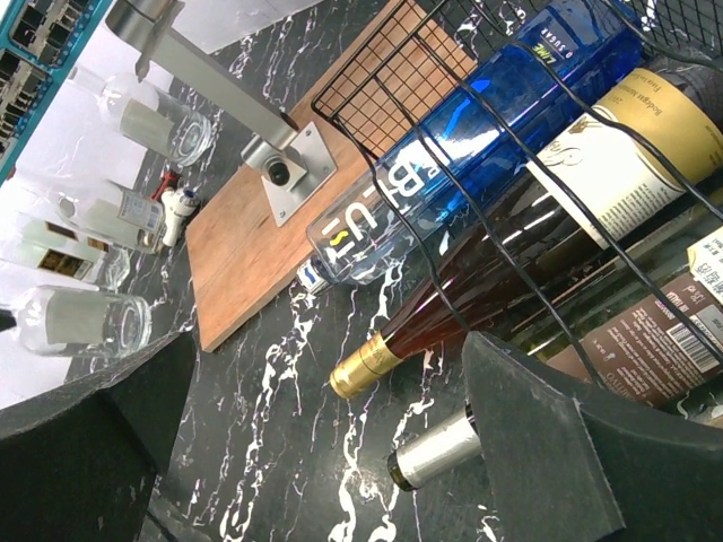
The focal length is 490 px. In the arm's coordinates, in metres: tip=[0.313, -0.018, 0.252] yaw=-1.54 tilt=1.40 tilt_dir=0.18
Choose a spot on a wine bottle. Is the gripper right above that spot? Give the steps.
Wine bottle: pixel (697, 115)
Where the gripper would land: (574, 430)
Error right in the image ≈ 0.116 m
Error up in the image ≈ 0.135 m
Image right, in the arm's axes = (cos(yaw), sin(yaw)) = (cos(-1.54), sin(-1.54)) = (0.031, -1.000)
Image up, in the arm's axes = (-sin(yaw), cos(yaw)) = (1.000, 0.031)
Move = error right × image right + error up × image up = 0.116 × (0.031, -1.000) + 0.135 × (1.000, 0.031) = (0.139, -0.112) m
Goal = tip + move = (0.313, -0.018) + (0.139, -0.112) = (0.452, -0.130) m
Distance to move = √(0.139² + (-0.112)²) = 0.179 m
Lined up (within 0.02 m)? 0.179 ≥ 0.02, so no
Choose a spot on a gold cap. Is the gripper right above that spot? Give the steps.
Gold cap: pixel (367, 364)
Where the gripper would land: (574, 430)
Error right in the image ≈ -0.128 m
Error up in the image ≈ 0.060 m
Image right, in the arm's axes = (cos(yaw), sin(yaw)) = (cos(-1.54), sin(-1.54)) = (0.031, -1.000)
Image up, in the arm's axes = (-sin(yaw), cos(yaw)) = (1.000, 0.031)
Move = error right × image right + error up × image up = -0.128 × (0.031, -1.000) + 0.060 × (1.000, 0.031) = (0.056, 0.130) m
Goal = tip + move = (0.313, -0.018) + (0.056, 0.130) = (0.369, 0.112) m
Distance to move = √(0.056² + 0.130²) = 0.142 m
Lined up (within 0.02 m)? 0.142 ≥ 0.02, so no
